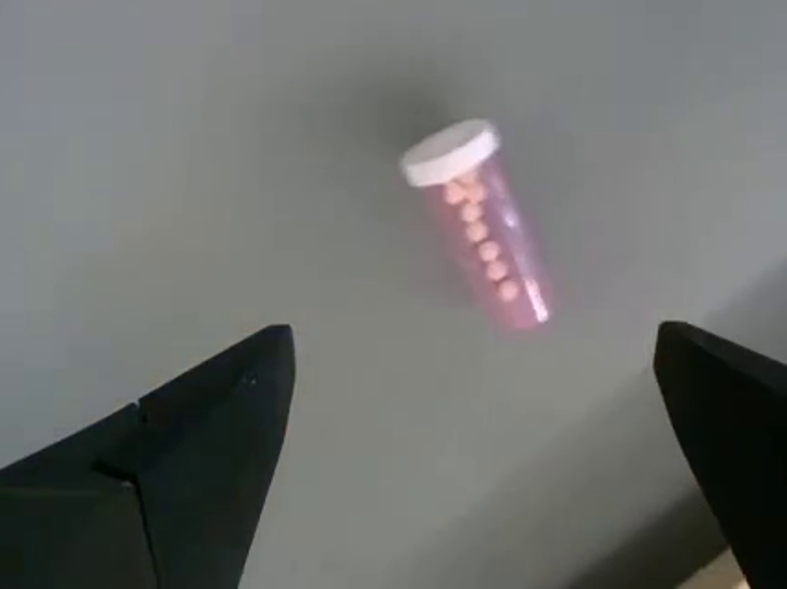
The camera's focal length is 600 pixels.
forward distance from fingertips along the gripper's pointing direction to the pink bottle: 73 millimeters
